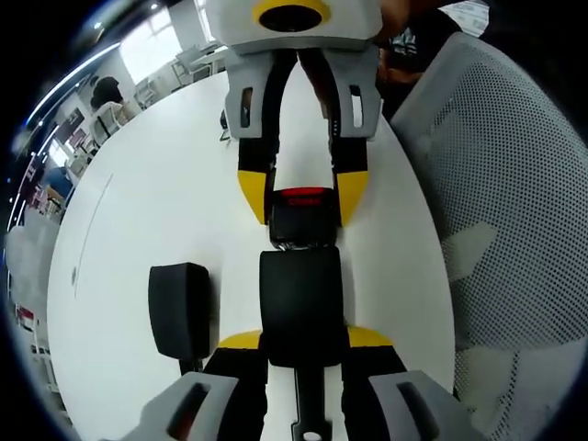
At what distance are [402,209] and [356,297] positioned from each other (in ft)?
0.283

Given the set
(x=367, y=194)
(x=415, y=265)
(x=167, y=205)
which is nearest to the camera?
(x=415, y=265)

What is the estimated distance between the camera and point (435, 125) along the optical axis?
15.8 centimetres

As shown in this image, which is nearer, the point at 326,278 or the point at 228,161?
the point at 326,278

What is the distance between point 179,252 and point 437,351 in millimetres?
240

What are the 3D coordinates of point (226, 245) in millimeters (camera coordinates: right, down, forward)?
(-65, 11, 156)

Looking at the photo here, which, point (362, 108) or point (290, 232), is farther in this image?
point (290, 232)

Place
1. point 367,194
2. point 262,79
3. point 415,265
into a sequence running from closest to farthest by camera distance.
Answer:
point 262,79, point 415,265, point 367,194

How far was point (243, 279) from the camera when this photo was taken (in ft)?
0.467

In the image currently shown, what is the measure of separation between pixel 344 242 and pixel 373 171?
8.1 centimetres

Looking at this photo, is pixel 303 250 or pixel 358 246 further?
pixel 358 246

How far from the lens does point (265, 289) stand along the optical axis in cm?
10.8

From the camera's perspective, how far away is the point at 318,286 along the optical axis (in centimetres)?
10.5

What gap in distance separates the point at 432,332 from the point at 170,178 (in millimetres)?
326

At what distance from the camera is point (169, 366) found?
0.371 ft

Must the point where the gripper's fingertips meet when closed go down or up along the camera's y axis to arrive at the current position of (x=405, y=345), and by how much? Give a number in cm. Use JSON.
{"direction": "down", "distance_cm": 2.2}

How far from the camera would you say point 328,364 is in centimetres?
9.3

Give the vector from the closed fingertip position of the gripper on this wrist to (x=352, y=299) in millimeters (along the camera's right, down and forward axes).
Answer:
(31, -12, 13)

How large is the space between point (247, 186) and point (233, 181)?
0.069m

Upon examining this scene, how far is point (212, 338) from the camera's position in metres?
0.124

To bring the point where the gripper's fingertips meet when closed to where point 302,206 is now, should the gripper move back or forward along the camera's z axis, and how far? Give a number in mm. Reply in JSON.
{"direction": "forward", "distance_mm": 21}

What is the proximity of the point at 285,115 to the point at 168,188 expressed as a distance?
183mm

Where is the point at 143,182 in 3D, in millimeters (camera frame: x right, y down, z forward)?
(-248, -80, 219)

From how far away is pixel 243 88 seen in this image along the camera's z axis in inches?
3.61

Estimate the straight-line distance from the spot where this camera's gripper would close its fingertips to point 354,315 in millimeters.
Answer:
33

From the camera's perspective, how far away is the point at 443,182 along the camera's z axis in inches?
6.38

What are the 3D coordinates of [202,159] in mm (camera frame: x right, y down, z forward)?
(-129, -95, 212)
